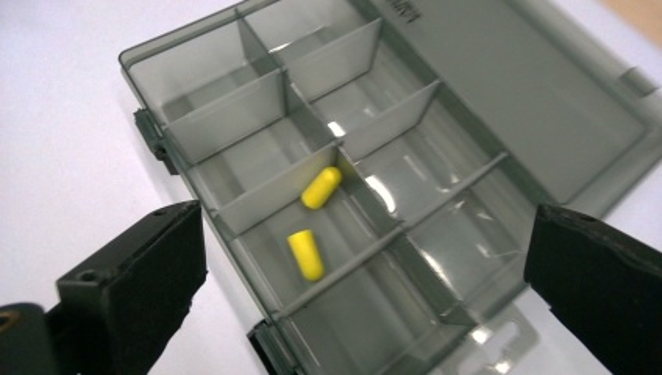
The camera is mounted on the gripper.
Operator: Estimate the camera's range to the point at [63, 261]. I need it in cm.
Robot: Roughly 17.0 cm
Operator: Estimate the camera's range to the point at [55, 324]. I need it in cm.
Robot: Roughly 5.4 cm
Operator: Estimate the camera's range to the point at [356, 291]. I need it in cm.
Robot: Roughly 17.1 cm
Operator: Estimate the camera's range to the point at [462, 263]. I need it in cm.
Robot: Roughly 17.8 cm
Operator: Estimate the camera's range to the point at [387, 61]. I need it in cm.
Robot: Roughly 22.1 cm
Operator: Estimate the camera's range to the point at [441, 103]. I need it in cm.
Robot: Roughly 17.9 cm
